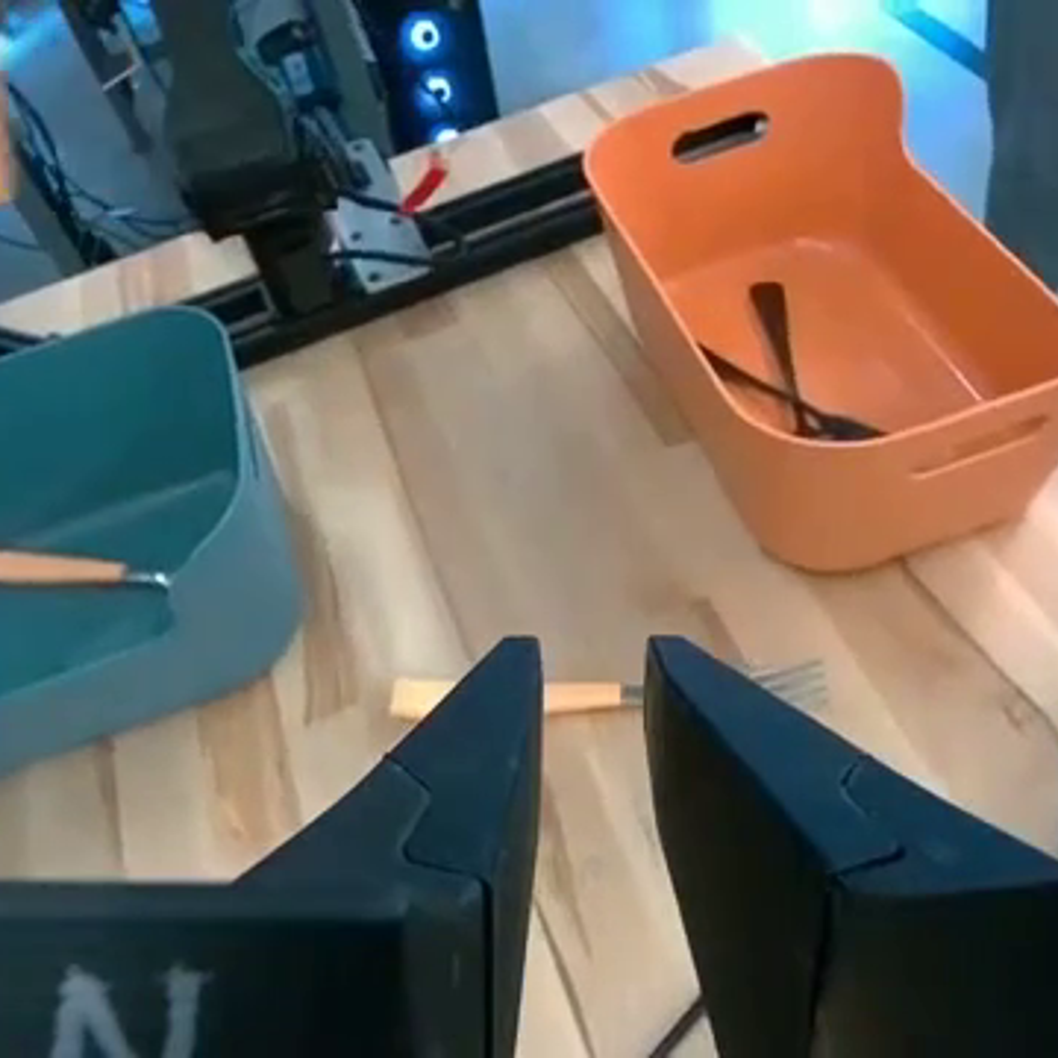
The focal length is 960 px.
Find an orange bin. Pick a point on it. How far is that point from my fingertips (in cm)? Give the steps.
Where the fingertips would meet: at (613, 685), depth ≈ 10.9 cm
Orange bin: at (765, 189), depth ≈ 58.5 cm
Ahead = object depth - fingertip depth = 58.5 - 10.9 = 47.6 cm
Right of the fingertips ≈ 14.0 cm
Down from the fingertips ≈ -22.2 cm
Total distance = √(ahead² + right² + down²) = √(47.6² + 14.0² + (-22.2)²) = 54.4 cm
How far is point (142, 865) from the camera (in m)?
0.442
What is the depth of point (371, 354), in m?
0.638
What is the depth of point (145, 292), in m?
0.729
